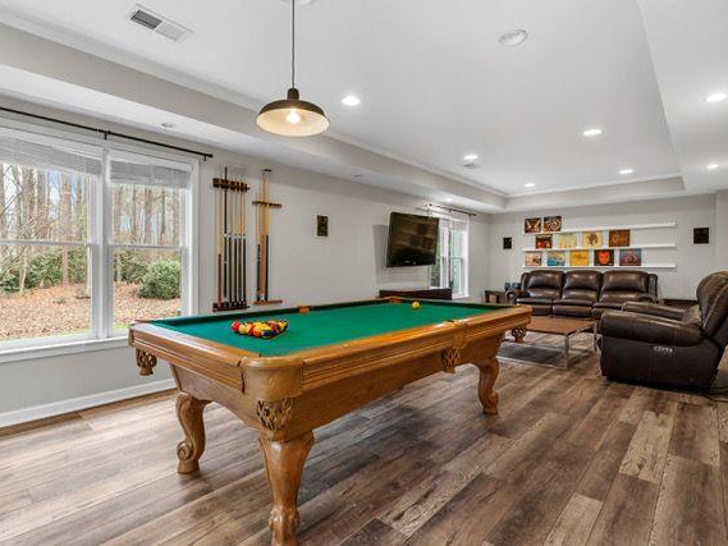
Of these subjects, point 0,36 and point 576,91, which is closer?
point 0,36

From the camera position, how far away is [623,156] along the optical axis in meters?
5.28

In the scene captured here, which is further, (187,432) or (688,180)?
(688,180)

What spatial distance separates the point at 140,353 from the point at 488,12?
2.69m

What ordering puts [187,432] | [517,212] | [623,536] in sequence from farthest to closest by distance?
[517,212] → [187,432] → [623,536]

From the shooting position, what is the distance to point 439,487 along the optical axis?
6.55 feet

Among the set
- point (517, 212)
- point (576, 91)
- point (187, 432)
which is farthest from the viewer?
point (517, 212)

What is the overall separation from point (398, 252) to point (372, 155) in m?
1.70

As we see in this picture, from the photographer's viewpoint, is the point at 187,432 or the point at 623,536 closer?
the point at 623,536

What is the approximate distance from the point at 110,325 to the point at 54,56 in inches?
79.2

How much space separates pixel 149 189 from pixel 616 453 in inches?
161

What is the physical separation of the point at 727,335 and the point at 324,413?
3.56 metres

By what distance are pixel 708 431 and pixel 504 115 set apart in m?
2.96

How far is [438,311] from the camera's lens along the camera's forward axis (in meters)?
3.03

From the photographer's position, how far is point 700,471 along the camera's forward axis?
219 cm

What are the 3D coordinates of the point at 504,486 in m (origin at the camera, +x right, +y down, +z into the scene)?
(0.70, 1.07, 2.01)

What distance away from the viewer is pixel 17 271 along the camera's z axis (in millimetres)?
2882

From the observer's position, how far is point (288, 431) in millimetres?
1519

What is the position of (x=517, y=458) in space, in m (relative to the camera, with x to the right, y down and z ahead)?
(0.88, 1.07, 2.32)

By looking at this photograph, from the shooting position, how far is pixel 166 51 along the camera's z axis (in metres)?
2.68

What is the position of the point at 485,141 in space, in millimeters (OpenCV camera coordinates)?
(1404, -1533, 4650)

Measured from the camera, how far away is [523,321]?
9.81ft

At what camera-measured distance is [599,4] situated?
2.21 m
